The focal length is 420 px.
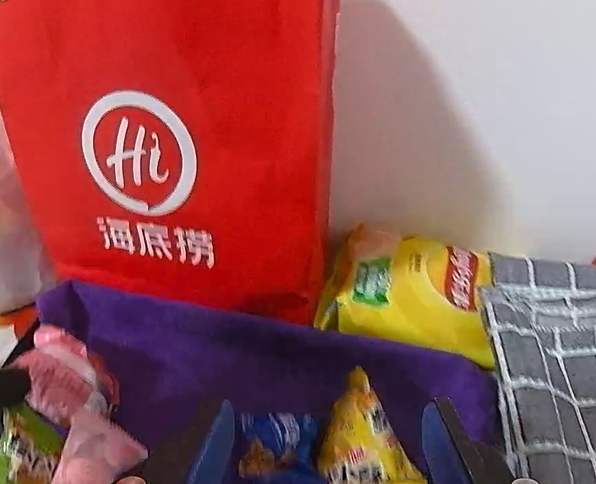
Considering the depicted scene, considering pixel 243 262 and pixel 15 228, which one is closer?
pixel 243 262

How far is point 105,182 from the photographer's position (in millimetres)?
259

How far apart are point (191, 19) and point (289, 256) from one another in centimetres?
15.1

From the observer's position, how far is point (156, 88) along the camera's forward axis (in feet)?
0.689

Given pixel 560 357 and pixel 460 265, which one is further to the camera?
pixel 460 265

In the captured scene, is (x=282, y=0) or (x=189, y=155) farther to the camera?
(x=189, y=155)

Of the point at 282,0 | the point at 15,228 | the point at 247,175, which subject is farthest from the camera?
the point at 15,228

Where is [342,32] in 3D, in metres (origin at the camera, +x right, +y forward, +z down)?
(0.030, 0.283, -0.155)

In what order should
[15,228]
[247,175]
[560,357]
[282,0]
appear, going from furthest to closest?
1. [15,228]
2. [560,357]
3. [247,175]
4. [282,0]

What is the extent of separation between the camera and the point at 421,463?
0.748ft

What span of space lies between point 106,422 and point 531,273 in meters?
0.327

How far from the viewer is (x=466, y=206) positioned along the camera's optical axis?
0.347 m

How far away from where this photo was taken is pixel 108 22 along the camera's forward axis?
188 mm

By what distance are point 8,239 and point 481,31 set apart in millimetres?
412

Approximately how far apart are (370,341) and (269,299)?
0.246 feet

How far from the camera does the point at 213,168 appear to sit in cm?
23.5

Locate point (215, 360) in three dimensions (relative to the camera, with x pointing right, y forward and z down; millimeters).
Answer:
(-61, 298, 86)

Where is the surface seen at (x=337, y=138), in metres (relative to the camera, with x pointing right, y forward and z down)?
(0.031, 0.334, -0.084)

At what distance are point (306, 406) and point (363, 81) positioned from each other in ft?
0.782

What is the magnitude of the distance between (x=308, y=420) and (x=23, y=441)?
0.595 feet

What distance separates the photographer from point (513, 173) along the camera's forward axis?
0.321m

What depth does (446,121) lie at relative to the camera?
30.8cm

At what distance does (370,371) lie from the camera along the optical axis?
278 mm
